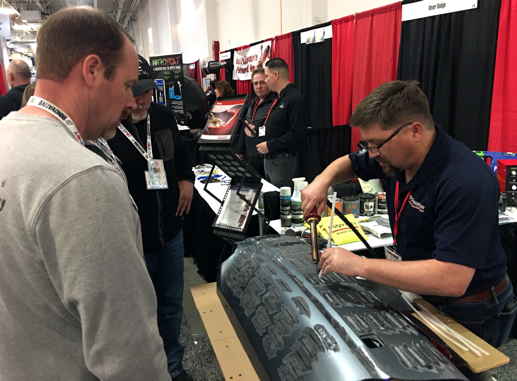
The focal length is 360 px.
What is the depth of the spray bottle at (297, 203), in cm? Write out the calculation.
Endpoints: (298, 177), (296, 224)
Real size ≈ 28.5 cm
Size in the image = √((298 - 296)² + (224 - 177)²) = 47 px
Depth = focal length × real size / size in the image = 360 × 28.5 / 47 = 218.3 cm
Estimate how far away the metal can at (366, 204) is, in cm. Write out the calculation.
Endpoints: (366, 192), (366, 216)
Real size ≈ 14.7 cm
Size in the image = 216 - 192 = 24 px
Depth = focal length × real size / size in the image = 360 × 14.7 / 24 = 220.5 cm
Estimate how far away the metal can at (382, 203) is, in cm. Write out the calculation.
Endpoints: (381, 192), (381, 214)
Real size ≈ 14.1 cm
Size in the image = 214 - 192 = 22 px
Depth = focal length × real size / size in the image = 360 × 14.1 / 22 = 230.7 cm
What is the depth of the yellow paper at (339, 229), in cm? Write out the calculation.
Endpoints: (317, 231), (358, 224)
Real size ≈ 22.3 cm
Size in the image = √((358 - 317)² + (231 - 224)²) = 42 px
Depth = focal length × real size / size in the image = 360 × 22.3 / 42 = 191.1 cm
